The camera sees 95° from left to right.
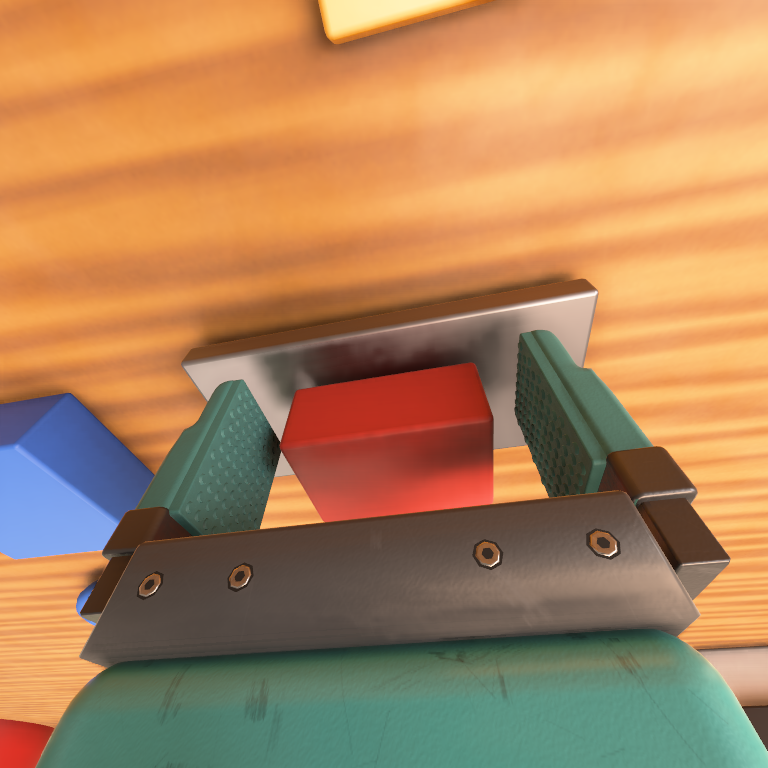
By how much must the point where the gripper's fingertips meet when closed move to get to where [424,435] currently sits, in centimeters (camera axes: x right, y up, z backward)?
(1.2, -1.2, 2.0)

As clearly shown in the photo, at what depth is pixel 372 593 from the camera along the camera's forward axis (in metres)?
0.056

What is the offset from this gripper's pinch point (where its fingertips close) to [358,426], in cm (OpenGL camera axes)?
(-0.9, -0.9, 1.6)

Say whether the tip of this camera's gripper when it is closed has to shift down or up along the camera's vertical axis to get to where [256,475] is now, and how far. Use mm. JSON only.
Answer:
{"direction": "down", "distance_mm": 27}

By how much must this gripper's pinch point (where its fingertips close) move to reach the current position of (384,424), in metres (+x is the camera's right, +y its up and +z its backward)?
(0.000, -0.008, 0.018)

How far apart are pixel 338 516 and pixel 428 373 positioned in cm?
6.8

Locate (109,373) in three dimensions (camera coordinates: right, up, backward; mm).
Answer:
(-129, 5, -166)

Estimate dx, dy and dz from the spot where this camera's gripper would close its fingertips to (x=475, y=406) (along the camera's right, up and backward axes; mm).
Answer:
(28, -2, 20)

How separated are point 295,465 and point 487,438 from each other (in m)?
0.065

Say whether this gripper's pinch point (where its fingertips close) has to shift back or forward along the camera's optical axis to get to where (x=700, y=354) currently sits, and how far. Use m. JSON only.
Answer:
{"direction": "forward", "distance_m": 0.029}

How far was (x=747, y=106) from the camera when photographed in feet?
0.339

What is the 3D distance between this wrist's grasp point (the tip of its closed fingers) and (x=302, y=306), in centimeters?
5.1

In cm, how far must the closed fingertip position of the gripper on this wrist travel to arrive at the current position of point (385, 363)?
1.6

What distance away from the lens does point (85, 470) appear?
173 millimetres

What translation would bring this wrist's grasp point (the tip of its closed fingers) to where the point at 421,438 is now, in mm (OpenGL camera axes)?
(11, -13, 19)

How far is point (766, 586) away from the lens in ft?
1.084

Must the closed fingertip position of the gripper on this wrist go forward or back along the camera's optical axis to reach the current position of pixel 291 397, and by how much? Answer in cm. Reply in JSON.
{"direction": "forward", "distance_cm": 2.0}

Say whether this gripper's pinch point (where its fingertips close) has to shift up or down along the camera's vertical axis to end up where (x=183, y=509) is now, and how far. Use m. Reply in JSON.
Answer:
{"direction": "down", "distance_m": 0.026}

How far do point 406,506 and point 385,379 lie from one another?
0.051 m

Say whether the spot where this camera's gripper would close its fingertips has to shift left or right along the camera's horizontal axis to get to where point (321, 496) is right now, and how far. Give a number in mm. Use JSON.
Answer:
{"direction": "left", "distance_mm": 24}
